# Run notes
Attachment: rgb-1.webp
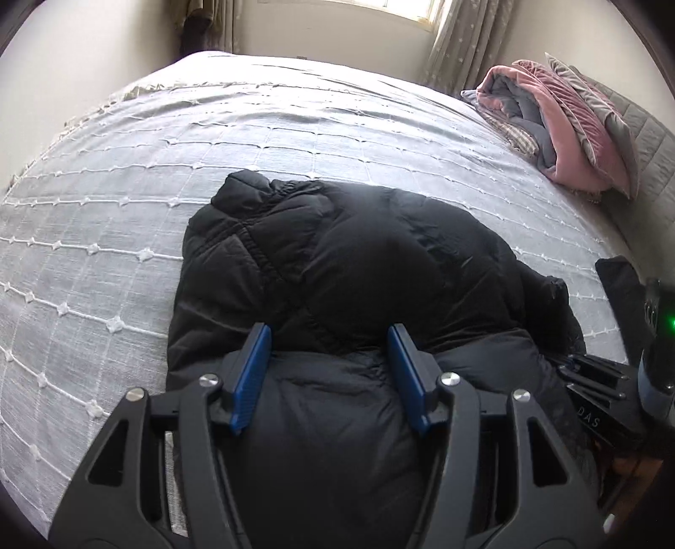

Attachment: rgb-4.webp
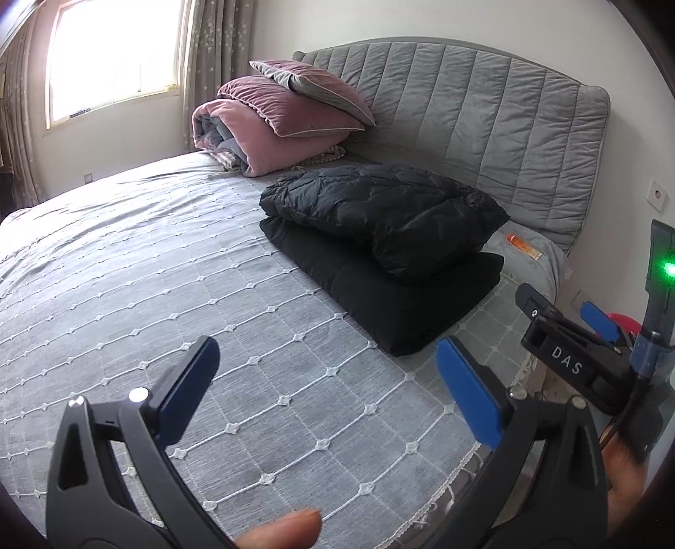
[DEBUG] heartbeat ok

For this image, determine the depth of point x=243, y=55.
169.5 centimetres
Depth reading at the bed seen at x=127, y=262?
44.0 centimetres
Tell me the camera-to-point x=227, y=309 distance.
37.2 centimetres
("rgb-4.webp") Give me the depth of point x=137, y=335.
30.3 centimetres
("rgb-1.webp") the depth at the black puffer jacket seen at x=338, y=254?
13.2 centimetres
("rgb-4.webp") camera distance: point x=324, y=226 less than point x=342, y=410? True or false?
false
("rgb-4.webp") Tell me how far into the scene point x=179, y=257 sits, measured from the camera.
47.1 centimetres
